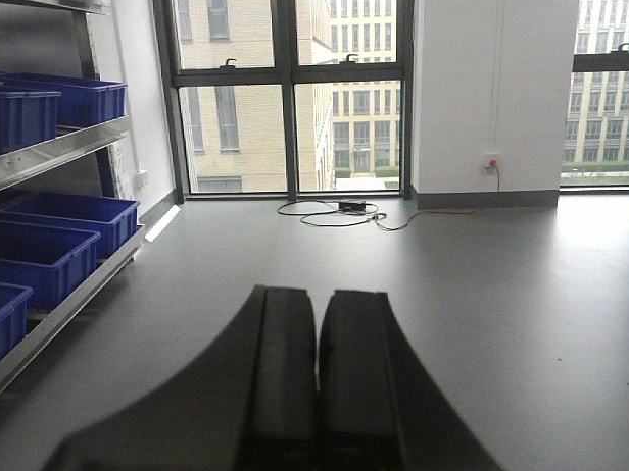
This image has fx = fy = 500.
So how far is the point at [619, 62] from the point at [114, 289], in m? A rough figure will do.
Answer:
About 3.2 m.
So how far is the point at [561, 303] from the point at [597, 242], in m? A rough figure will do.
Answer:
About 0.8 m.
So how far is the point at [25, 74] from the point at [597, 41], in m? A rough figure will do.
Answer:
About 3.2 m.
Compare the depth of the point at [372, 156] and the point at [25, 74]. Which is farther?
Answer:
The point at [372, 156].
